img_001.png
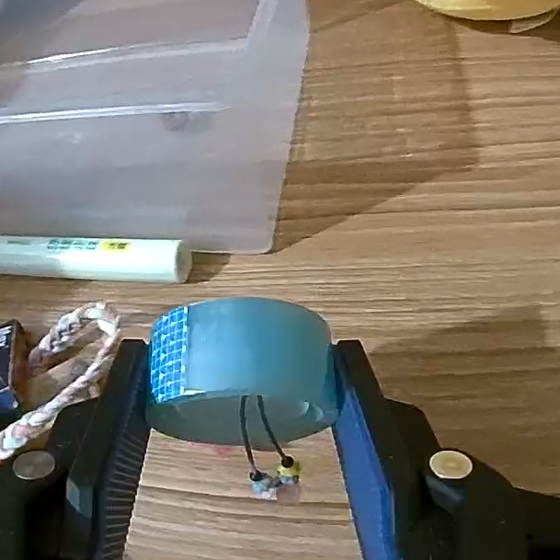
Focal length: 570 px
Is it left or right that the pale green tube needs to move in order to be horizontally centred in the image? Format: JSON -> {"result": "right"}
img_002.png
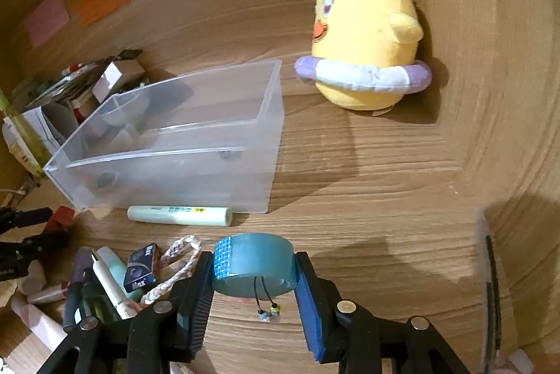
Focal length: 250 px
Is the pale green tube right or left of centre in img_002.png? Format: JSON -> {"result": "left"}
